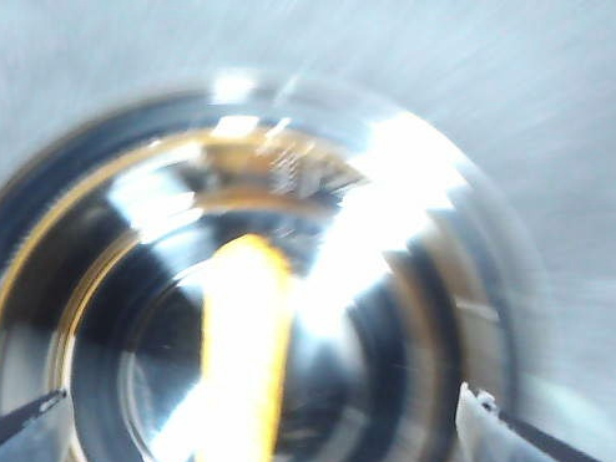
1. gripper axis vs the corn near (242, 374): inside 1.1 in? Write 1 for yes and 0 for no.
0
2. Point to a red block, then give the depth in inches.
I can't find the red block in this picture.
3. Give a pixel on a pot, and its distance along the optical axis in inches.
(348, 330), 12.3 in
